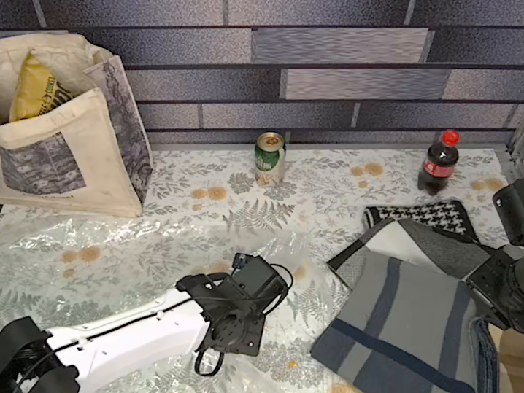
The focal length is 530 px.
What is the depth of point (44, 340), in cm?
47.7
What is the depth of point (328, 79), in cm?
113.9
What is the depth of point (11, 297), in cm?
98.9
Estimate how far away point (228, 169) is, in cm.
119.6
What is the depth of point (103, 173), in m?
1.03
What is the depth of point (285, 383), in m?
0.89
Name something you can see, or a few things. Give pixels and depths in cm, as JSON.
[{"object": "black white houndstooth scarf", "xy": [451, 216], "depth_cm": 105.9}, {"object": "yellow snack packet", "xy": [36, 92], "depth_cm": 99.7}, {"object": "cream canvas tote bag", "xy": [89, 154], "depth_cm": 100.8}, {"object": "cola bottle red cap", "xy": [436, 172], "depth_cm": 109.2}, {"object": "green beverage can", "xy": [271, 146], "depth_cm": 108.8}]
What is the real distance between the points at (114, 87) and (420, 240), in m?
0.64
